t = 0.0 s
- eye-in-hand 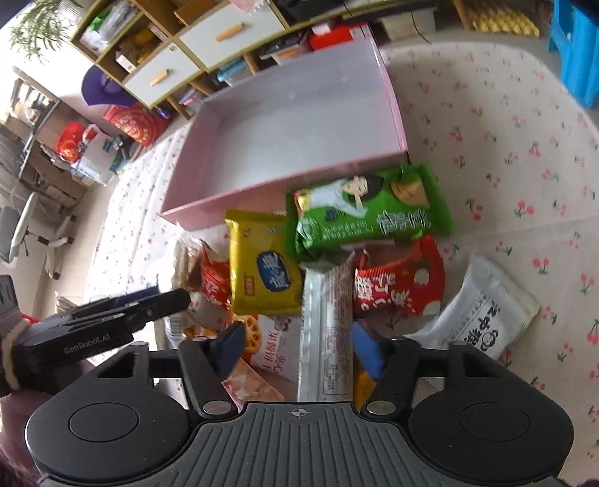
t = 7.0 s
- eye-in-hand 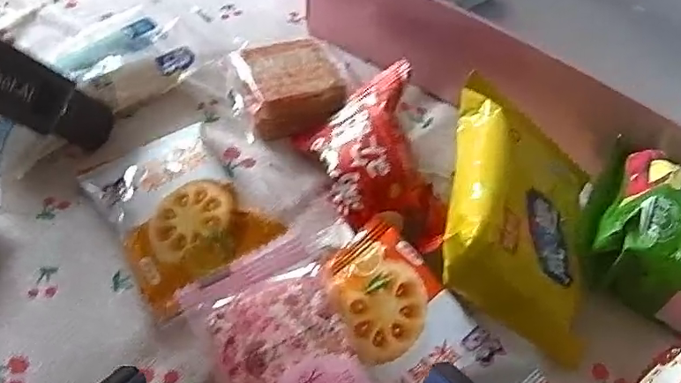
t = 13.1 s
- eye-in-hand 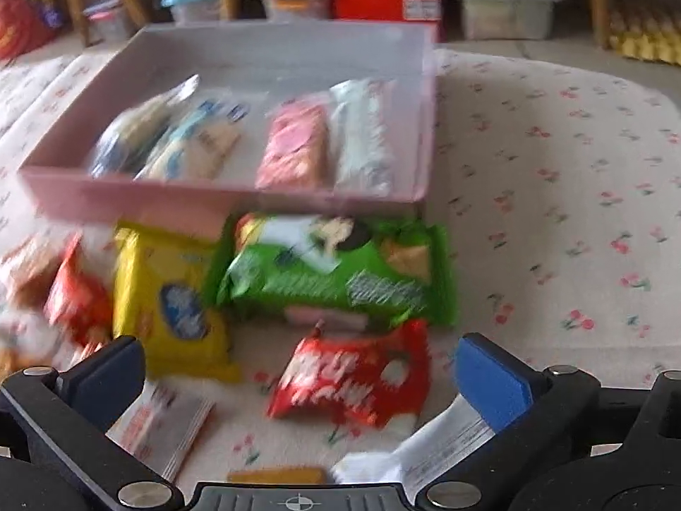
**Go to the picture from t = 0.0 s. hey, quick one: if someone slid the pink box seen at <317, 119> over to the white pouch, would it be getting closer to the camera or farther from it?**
closer

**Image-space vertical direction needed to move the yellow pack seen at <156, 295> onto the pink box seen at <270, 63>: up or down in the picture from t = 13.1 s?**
up

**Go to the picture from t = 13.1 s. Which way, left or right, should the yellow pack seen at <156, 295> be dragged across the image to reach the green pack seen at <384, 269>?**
right

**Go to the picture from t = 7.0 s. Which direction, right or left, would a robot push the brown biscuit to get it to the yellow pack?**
right

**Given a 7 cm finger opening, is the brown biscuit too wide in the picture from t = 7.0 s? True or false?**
false

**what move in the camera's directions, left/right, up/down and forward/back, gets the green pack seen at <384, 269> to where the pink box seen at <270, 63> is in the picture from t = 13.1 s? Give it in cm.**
6.3 left, then 15.2 up, then 20.3 forward

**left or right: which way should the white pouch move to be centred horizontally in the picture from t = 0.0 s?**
left

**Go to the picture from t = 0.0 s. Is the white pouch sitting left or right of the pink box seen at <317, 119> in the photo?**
right

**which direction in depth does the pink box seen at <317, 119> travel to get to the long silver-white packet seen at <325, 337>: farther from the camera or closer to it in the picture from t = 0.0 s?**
closer

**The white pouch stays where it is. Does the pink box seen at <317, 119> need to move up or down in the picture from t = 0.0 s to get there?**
down

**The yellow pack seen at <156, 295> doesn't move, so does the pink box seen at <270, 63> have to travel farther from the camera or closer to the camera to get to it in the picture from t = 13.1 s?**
closer

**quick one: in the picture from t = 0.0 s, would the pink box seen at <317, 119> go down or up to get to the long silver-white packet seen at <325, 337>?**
down

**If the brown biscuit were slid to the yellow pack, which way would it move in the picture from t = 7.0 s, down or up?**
down

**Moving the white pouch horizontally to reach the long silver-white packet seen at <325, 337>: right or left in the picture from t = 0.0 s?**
left

